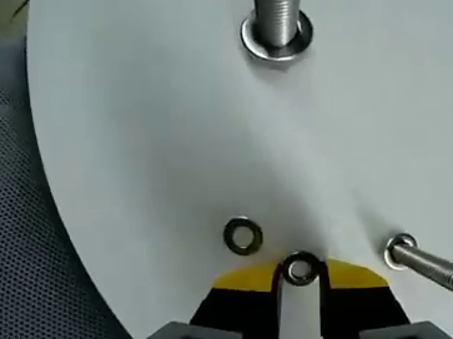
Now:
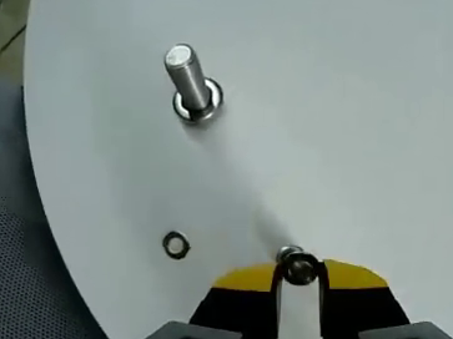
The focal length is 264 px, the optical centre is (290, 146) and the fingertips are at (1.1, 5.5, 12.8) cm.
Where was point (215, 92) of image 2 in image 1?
[303, 28]
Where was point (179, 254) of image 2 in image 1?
[248, 249]
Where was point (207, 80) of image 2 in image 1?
[298, 9]
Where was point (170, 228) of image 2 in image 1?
[232, 214]
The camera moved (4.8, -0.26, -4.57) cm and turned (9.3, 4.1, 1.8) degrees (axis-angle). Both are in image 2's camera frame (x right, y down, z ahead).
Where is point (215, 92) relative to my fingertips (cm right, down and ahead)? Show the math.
Match in image 1: (303, 28)
Lens distortion: small
Corrected for the turn = (303, 28) rotated by (-9.3, -4.1, -1.8) degrees = (281, 76)
Shift in x = 281 − 215 = 66 px
Pixels from centre = 281 − 290 = -9 px
Depth = (focal length × move right − pixels from centre × move ahead) ÷ shift = (264 × 4.8 − (-9) × (-4.57)) ÷ 66 = (1267.2 − 41.13) ÷ 66 = 1226.07 ÷ 66 = 18.6 cm
Right of the camera ≈ -5.5 cm
Down from the camera ≈ -3.9 cm
From the fingertips = (right, down, depth) − fingertips = (-5.5, -3.9, 18.6) − (1.1, 5.5, 12.8) = (-6.6, -9.4, 5.8) cm
Would the fingertips close on that exact spot? no
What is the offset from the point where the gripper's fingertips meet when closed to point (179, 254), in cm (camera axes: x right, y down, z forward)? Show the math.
Match in image 1: (248, 249)
Lens distortion: too large to triangulate
Depth by eye ≈ 15.7 cm
Right of the camera ≈ -7.5 cm
Down from the camera ≈ 7.4 cm
From the fingertips = (right, down, depth) − fingertips = (-7.5, 7.4, 15.7) − (1.1, 5.5, 12.8) = (-8.6, 1.9, 2.9) cm
Would the fingertips close on that exact spot? no
